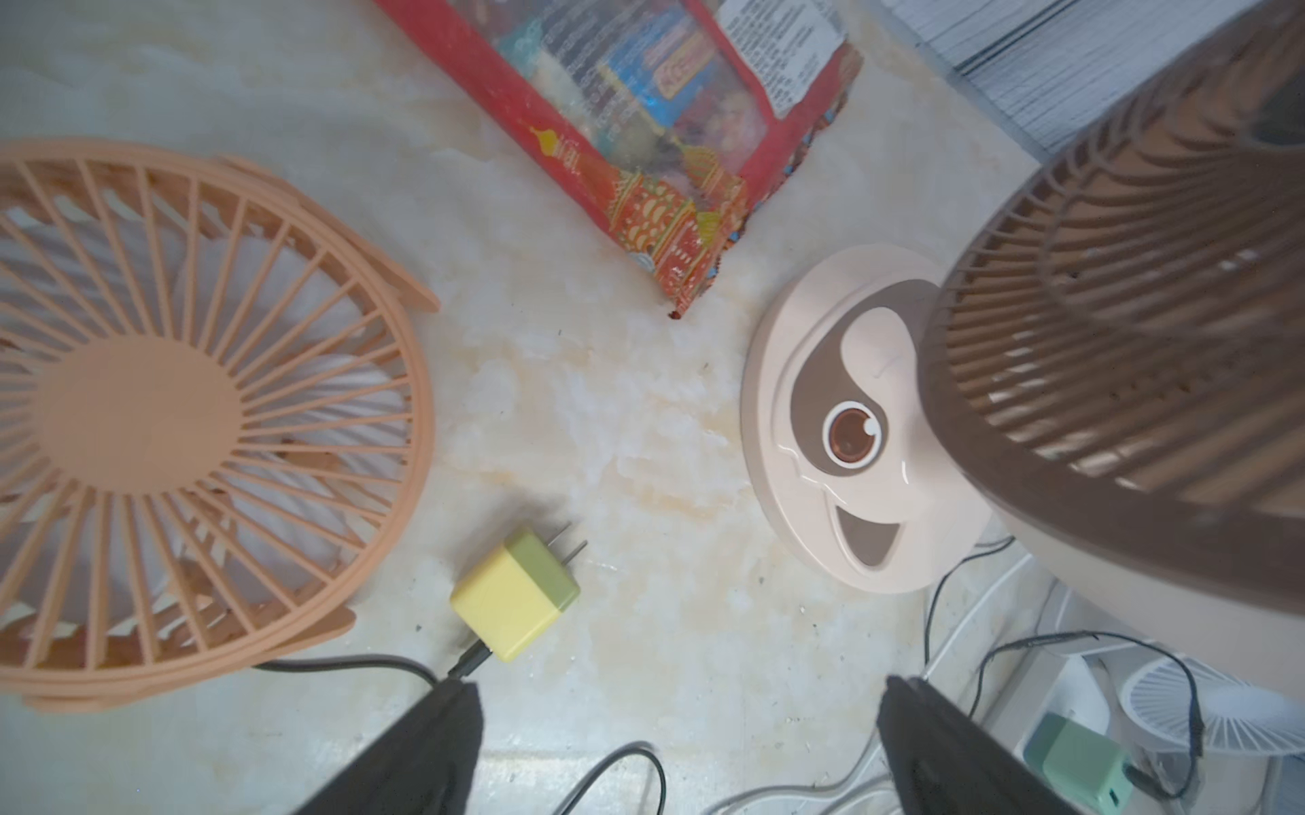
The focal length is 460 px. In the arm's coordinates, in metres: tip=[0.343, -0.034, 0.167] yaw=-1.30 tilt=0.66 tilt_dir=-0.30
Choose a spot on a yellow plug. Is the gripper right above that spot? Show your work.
Yellow plug: pixel (515, 600)
Where the gripper would land: (552, 548)
Offset right in the image ~ -0.017 m
Offset up in the image ~ -0.018 m
Image right, in the arm's axes = (cos(yaw), sin(yaw)) = (cos(-1.30), sin(-1.30)) = (0.267, -0.964)
Image up, in the arm's axes = (-sin(yaw), cos(yaw)) = (0.964, 0.267)
Move = offset right * image right + offset up * image up = -0.017 * (0.267, -0.964) + (-0.018) * (0.964, 0.267) = (-0.022, 0.012) m
Goal = tip + move = (0.343, -0.034) + (-0.022, 0.012) = (0.321, -0.022) m
Length of the move = sqrt((-0.022)**2 + 0.012**2) = 0.025 m
Lined up (within 0.02 m)? 0.025 >= 0.02, so no
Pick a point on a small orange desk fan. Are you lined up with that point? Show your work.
Small orange desk fan: pixel (141, 423)
Where the gripper would land: (552, 548)
Offset right in the image ~ -0.132 m
Offset up in the image ~ 0.051 m
Image right, in the arm's axes = (cos(yaw), sin(yaw)) = (cos(-1.30), sin(-1.30)) = (0.267, -0.964)
Image up, in the arm's axes = (-sin(yaw), cos(yaw)) = (0.964, 0.267)
Move = offset right * image right + offset up * image up = -0.132 * (0.267, -0.964) + 0.051 * (0.964, 0.267) = (0.014, 0.141) m
Goal = tip + move = (0.343, -0.034) + (0.014, 0.141) = (0.357, 0.107) m
Length of the move = sqrt(0.014**2 + 0.141**2) = 0.142 m
Lined up (within 0.02 m)? 0.142 >= 0.02, so no
